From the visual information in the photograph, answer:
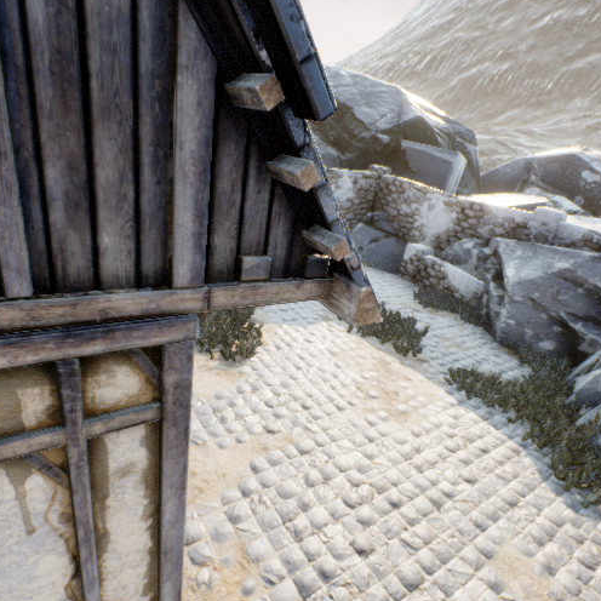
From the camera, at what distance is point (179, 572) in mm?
2680

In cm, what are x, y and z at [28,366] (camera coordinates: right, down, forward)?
(-109, 27, 166)

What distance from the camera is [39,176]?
4.77ft

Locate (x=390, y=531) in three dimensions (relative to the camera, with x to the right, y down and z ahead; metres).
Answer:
(1.04, 2.64, 4.26)

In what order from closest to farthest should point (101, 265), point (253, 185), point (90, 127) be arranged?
point (90, 127) < point (101, 265) < point (253, 185)

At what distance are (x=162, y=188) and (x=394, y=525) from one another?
173 inches

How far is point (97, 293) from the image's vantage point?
169 centimetres

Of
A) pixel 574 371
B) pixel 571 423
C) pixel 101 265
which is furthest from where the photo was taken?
pixel 574 371

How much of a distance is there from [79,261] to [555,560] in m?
5.56

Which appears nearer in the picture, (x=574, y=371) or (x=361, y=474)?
(x=361, y=474)

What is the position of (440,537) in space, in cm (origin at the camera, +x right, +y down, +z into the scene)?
(162, 274, 426)

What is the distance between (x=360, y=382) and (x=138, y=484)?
5.16m

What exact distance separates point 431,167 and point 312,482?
14248 millimetres

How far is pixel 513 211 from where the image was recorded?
35.4 feet

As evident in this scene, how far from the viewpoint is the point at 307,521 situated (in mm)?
4261

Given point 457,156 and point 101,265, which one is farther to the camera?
point 457,156

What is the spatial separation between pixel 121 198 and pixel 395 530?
443 cm

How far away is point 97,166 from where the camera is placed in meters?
1.53

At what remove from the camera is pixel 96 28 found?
137 centimetres

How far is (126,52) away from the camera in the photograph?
1.44 m

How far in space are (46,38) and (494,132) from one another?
196 ft

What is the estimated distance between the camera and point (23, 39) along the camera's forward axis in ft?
4.25

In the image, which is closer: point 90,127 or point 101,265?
point 90,127
